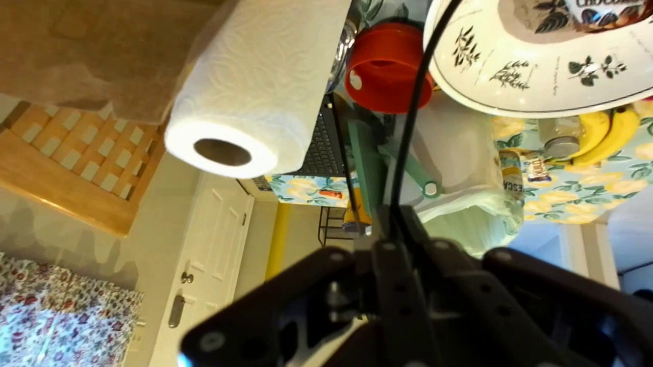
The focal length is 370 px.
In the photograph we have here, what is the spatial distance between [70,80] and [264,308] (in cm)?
23.2

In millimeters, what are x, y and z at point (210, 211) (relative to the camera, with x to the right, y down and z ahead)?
(-1056, 250, 3379)

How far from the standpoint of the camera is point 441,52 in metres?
0.47

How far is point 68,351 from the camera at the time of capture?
1936 mm

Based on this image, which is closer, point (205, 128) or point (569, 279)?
point (569, 279)

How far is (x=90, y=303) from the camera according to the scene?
6.738 feet

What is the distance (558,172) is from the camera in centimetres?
84.0

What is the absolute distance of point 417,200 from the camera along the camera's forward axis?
53.7 centimetres

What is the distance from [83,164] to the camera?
1.01 m

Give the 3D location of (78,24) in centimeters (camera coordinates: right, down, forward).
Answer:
(-17.2, -11.0, 25.9)

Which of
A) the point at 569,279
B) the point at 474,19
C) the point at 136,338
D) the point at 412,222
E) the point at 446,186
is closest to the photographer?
the point at 569,279

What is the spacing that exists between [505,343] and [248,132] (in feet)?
0.71

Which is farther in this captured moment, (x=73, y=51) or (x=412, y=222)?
(x=73, y=51)

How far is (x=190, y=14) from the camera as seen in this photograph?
26.0 centimetres

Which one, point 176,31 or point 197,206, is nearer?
point 176,31

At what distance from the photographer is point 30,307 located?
1712 mm

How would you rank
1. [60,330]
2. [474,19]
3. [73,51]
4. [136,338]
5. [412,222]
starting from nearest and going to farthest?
[412,222] → [73,51] → [474,19] → [60,330] → [136,338]

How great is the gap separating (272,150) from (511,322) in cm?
21.7

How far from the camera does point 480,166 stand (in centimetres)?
54.1

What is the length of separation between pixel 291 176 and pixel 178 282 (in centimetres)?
230.5

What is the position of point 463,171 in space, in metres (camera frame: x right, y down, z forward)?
(0.194, -0.019, 0.535)

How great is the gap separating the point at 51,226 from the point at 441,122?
2.00 metres

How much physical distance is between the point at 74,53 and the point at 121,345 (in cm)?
257.7
